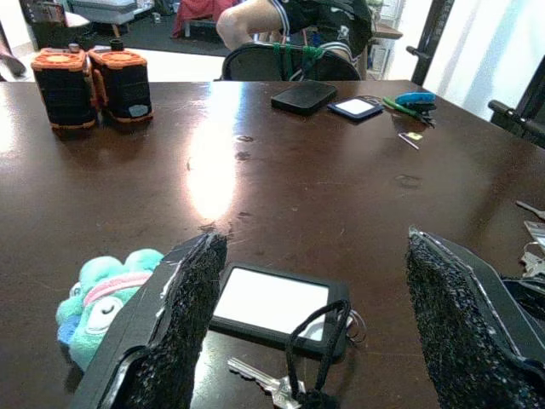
Going straight from the plush toy near (94, 294) to the card holder near (272, 302) covers 124 millimeters.
The actual distance between point (260, 304) and point (30, 126) is close to 425 millimeters.
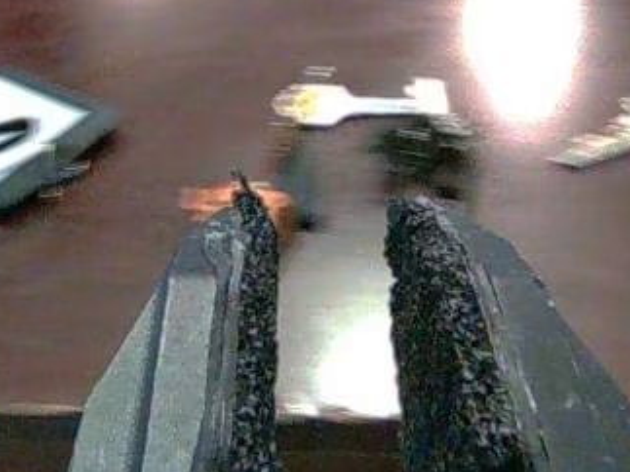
Going straight from the keys near (361, 104) to point (41, 133) covers 135 millimeters.
The actual distance between point (383, 86) and point (420, 252) is close to 236 millimeters.
